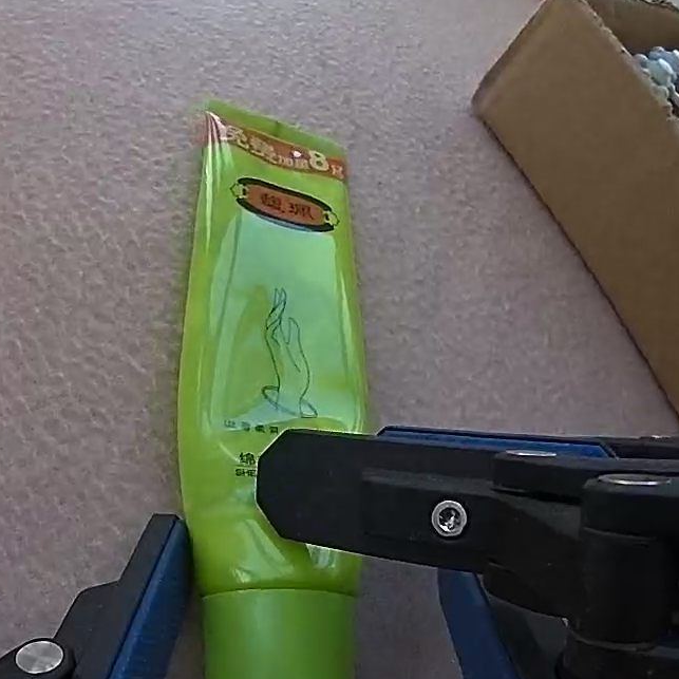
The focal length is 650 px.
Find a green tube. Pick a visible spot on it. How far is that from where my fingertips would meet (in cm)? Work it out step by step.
Where the fingertips would meet: at (313, 531), depth ~ 13.1 cm
Green tube: at (272, 343), depth ~ 13.9 cm
Ahead = object depth - fingertip depth = 13.9 - 13.1 = 0.8 cm
Right of the fingertips ~ -0.9 cm
Down from the fingertips ~ -3.9 cm
Total distance = sqrt(ahead**2 + right**2 + down**2) = sqrt(0.8**2 + (-0.9)**2 + (-3.9)**2) = 4.1 cm
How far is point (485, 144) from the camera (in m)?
0.227
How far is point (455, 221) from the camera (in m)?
0.201
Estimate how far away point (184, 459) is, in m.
0.123
